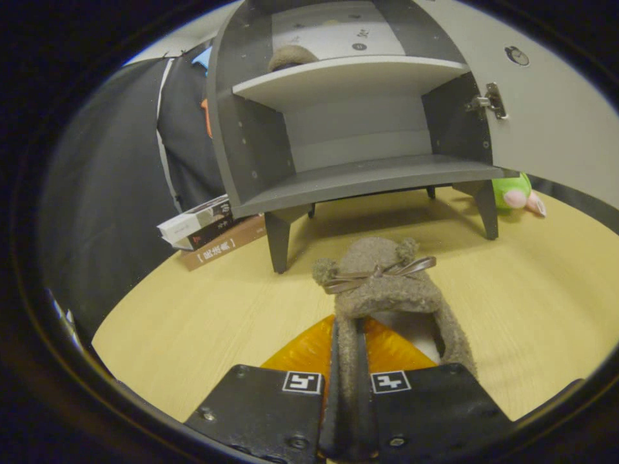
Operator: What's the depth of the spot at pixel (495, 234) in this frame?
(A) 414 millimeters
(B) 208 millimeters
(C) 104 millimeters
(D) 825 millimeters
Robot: (B) 208 millimeters
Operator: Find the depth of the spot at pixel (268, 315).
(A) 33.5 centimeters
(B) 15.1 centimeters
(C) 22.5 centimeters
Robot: (C) 22.5 centimeters
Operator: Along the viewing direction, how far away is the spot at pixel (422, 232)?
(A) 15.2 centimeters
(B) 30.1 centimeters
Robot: (B) 30.1 centimeters
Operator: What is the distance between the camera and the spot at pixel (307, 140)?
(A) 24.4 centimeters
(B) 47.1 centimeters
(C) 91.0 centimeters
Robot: (B) 47.1 centimeters
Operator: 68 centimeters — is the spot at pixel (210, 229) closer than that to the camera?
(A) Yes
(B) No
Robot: (A) Yes
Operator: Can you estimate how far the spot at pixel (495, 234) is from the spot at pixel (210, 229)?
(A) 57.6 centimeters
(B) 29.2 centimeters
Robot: (A) 57.6 centimeters
